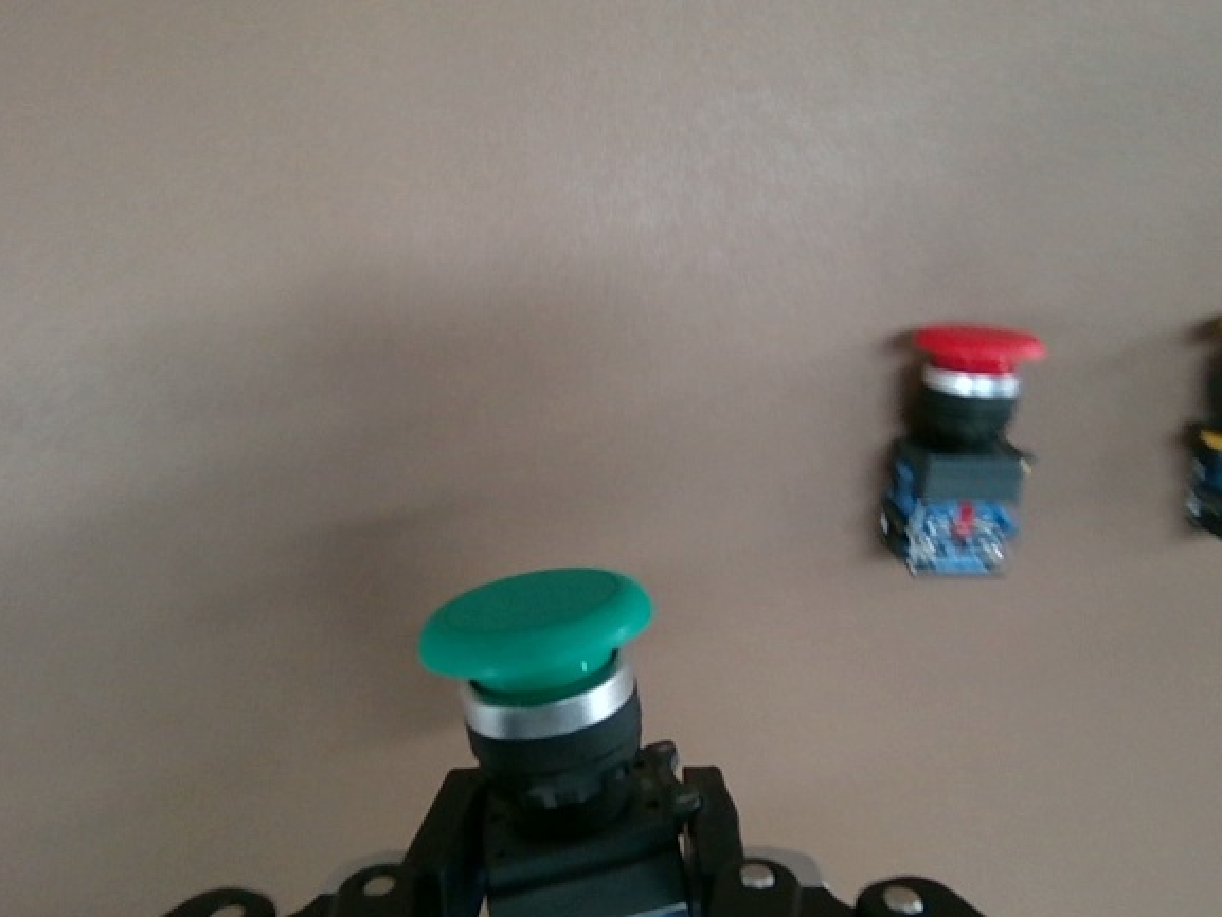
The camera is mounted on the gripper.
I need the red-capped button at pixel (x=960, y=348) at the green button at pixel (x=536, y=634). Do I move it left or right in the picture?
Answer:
left
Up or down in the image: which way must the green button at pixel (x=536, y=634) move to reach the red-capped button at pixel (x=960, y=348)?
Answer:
up
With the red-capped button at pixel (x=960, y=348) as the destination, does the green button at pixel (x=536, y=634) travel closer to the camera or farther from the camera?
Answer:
farther
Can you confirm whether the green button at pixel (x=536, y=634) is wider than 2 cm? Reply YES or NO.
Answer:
YES
